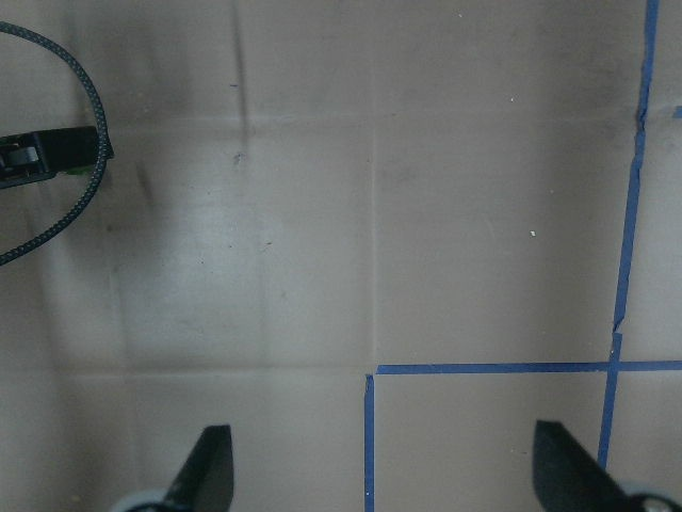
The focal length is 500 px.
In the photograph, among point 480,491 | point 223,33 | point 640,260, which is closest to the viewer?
point 223,33

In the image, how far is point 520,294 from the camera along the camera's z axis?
466mm

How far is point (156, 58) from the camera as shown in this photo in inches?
16.78

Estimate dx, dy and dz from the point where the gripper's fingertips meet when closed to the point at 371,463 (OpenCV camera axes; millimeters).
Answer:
(17, 157, 352)

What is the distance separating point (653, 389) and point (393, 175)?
13.11 inches

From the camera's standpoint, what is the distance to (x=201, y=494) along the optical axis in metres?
0.12

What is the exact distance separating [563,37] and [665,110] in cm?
11.0

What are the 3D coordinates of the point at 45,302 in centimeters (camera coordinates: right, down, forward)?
(-29.0, 4.5, 48.1)

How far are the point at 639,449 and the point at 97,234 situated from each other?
1.886 feet

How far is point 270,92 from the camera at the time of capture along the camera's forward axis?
43.0 centimetres

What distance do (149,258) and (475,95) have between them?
330 millimetres

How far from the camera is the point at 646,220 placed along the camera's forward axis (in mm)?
447

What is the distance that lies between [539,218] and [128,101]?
381 mm

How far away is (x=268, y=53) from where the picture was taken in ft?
1.39

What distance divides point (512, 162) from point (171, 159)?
304 millimetres

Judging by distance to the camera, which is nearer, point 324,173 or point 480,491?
point 324,173

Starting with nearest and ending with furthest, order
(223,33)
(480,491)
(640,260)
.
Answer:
(223,33) → (640,260) → (480,491)

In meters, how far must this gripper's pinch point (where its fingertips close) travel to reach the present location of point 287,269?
0.32

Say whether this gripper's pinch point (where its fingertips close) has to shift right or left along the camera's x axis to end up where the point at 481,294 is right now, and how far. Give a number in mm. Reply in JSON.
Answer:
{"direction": "right", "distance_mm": 118}

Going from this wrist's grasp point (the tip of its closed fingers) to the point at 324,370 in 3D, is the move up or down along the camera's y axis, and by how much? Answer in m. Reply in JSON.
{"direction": "down", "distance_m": 0.055}

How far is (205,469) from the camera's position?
119 millimetres

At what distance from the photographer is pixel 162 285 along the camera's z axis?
47.3 centimetres

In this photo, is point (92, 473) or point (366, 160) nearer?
point (366, 160)

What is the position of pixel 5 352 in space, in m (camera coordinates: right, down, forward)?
(-0.340, 0.097, 0.496)

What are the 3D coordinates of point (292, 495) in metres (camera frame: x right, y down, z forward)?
(-0.054, 0.253, 0.524)

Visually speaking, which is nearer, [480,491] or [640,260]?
[640,260]

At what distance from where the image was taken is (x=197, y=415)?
1.657 feet
